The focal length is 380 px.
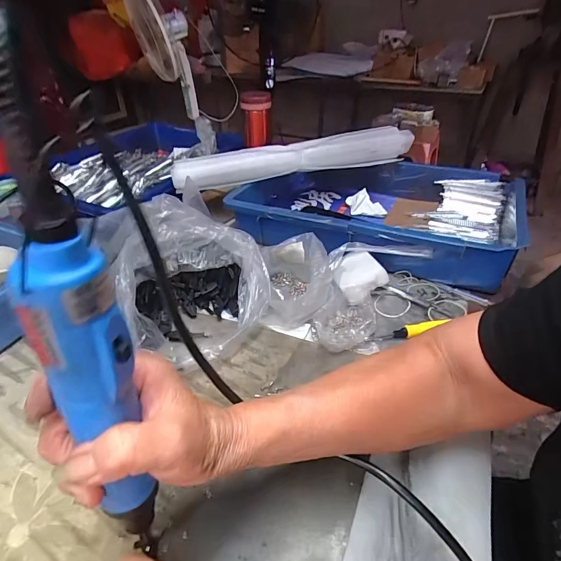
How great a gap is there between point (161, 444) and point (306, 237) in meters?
0.377

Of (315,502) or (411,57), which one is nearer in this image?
(315,502)

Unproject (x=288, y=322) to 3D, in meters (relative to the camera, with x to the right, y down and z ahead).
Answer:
(0.010, 0.051, 0.460)

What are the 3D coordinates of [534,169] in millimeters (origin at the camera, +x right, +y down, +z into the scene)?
(1300, -564, 1918)

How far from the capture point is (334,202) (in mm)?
734

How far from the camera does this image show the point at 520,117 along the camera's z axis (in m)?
1.599

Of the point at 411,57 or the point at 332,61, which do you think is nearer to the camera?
the point at 411,57

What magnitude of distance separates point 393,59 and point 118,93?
5.692 feet

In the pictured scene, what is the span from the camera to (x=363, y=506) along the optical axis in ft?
0.948

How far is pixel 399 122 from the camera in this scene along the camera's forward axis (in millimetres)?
1447

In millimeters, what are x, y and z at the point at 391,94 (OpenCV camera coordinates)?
(482, -813, 1646)

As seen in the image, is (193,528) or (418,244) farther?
(418,244)

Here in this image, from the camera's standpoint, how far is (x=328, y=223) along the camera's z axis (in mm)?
529

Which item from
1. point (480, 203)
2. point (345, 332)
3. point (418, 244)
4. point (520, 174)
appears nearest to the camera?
point (345, 332)

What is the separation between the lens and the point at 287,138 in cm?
244.3

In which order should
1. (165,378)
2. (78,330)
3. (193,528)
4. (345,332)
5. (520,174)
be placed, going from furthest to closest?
(520,174) → (345,332) → (193,528) → (165,378) → (78,330)

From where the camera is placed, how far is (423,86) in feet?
5.085

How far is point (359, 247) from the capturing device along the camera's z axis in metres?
0.523

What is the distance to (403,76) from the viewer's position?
152.5 centimetres

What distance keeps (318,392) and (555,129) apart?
183.2 cm

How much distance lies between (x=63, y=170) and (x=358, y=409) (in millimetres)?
712

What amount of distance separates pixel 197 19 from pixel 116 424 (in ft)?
6.624

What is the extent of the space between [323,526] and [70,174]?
68.0 centimetres
